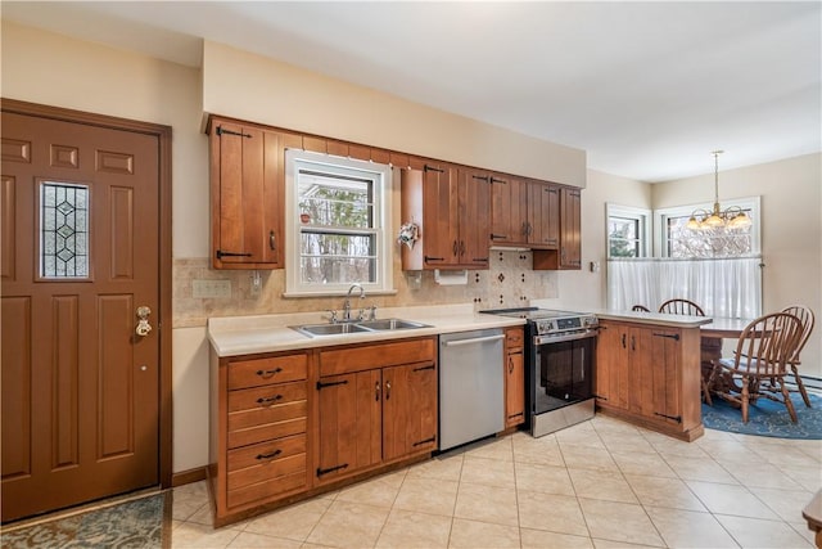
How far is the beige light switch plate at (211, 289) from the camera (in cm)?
257.6
